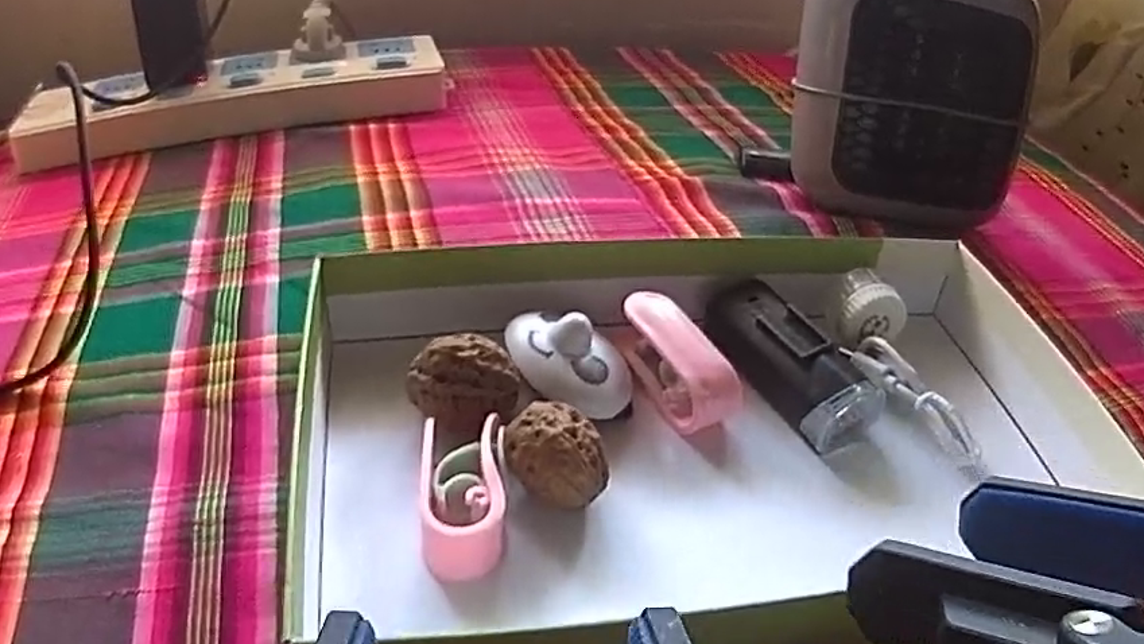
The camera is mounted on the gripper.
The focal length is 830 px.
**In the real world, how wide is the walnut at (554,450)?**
Probably around 2.9 centimeters.

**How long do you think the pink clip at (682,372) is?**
Around 4.7 centimeters, longest side.

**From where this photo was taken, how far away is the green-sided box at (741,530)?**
It's roughly 22.3 centimeters from the lens.

